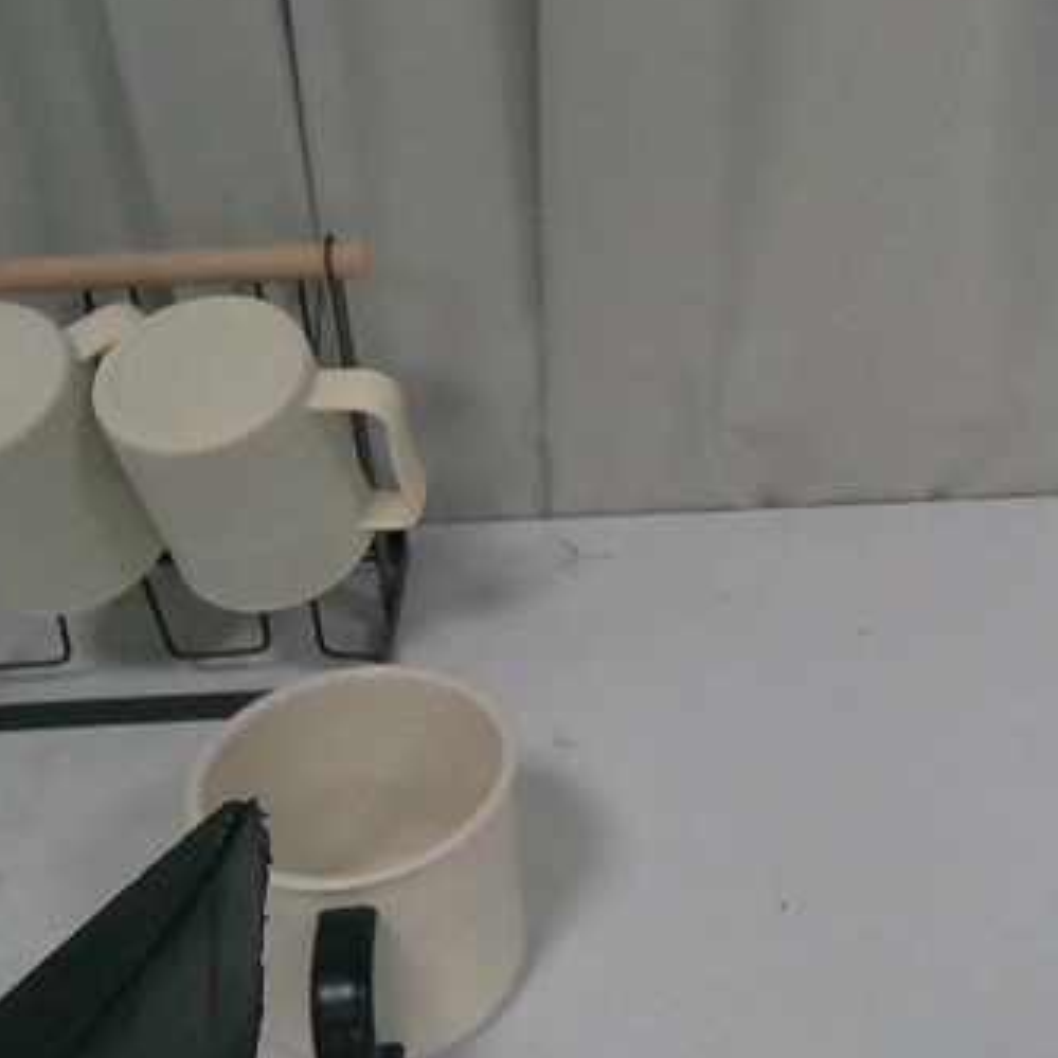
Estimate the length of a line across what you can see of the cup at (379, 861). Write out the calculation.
Real size ≈ 11.8 cm
Endpoints: (315, 677), (444, 1046)
Size in the image = sqrt((444 - 315)^2 + (1046 - 677)^2) = 391 px
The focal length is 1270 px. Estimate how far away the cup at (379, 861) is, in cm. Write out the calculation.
Distance from the camera = focal length * real size / size in the image = 1270 * 11.8 / 391 = 38.3 cm
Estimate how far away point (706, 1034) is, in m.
0.383
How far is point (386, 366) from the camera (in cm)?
58.1
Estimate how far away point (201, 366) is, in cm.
43.1
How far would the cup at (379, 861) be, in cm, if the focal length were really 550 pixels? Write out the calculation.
Distance from the camera = focal length * real size / size in the image = 550 * 11.8 / 391 = 16.6 cm
